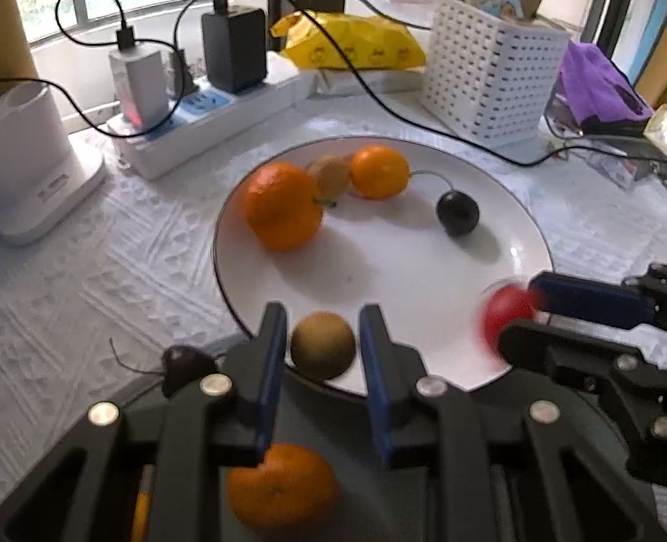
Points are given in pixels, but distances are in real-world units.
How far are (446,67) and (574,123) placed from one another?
0.17 metres

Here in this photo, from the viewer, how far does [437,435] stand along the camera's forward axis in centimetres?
7.1

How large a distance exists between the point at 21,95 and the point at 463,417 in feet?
1.05

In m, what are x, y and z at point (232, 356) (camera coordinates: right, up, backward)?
(-0.027, -0.023, -0.096)

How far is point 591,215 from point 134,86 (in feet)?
1.18

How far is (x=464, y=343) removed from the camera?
6.77 inches

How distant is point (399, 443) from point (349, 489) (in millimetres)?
83

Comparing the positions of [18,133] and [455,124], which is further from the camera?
[455,124]

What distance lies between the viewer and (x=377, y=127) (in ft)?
0.96

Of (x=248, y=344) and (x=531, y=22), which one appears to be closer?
(x=248, y=344)

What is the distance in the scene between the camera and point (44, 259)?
185mm

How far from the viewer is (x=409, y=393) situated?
0.08 m

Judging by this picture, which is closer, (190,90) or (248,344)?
(248,344)

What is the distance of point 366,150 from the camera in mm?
216

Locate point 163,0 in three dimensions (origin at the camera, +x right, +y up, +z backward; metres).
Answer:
(-0.776, 1.207, -1.240)

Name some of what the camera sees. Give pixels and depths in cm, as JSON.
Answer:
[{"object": "stem", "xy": [123, 362], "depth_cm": 15.8}, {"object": "small round brownish-green fruit", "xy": [322, 344], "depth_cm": 11.1}, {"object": "loose orange tangerine", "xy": [281, 485], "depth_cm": 10.8}, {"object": "yellow packet", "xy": [352, 44], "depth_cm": 29.2}]

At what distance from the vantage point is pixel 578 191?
0.876 feet

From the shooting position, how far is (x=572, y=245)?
0.753 feet
